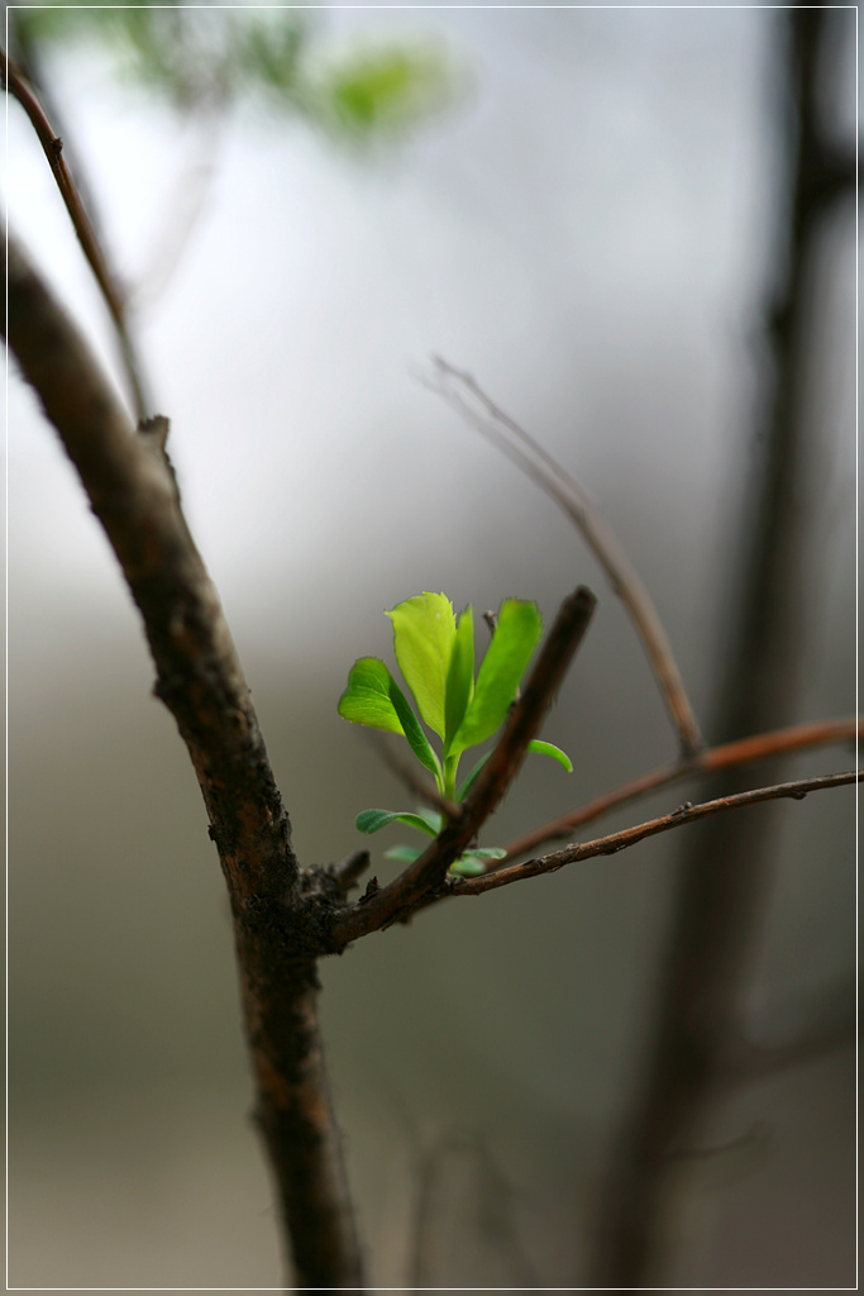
Say the depth of the spot at (168, 628).
(A) 16.2 inches
(B) 3.4 inches
(C) 7.4 inches
(D) 35.2 inches
Answer: (B)
what depth is the green leaf near (500, 671) at
(A) 6.3 inches
(B) 4.1 inches
Answer: (B)
Where along the depth axis is the green sprout near (444, 703), counting from the camera?
(A) 4.4 inches
(B) 2.0 inches
Answer: (A)
The spot at (447, 654) and the dark branch near (486, 784): which one is nearer to the camera?
(A) the spot at (447, 654)
(B) the dark branch near (486, 784)
Answer: (B)
Camera-to-spot at (51, 329) range?
(A) 3.1 inches
(B) 6.5 inches
Answer: (A)
Say how far the green leaf near (500, 671) is from the dark branch near (486, 784). Give it in inches.
Answer: 0.7 inches
